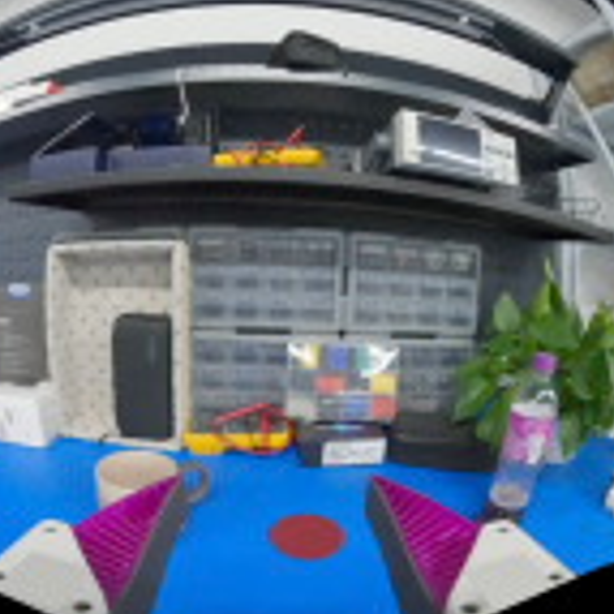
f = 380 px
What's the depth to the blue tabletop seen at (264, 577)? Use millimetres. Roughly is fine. 311
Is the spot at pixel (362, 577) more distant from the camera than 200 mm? Yes.
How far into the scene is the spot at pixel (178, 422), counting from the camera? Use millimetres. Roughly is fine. 571
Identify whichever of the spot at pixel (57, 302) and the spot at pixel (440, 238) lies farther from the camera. spot at pixel (440, 238)
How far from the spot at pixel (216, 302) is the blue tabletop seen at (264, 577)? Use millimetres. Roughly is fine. 462
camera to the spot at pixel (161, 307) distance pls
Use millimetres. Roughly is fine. 622
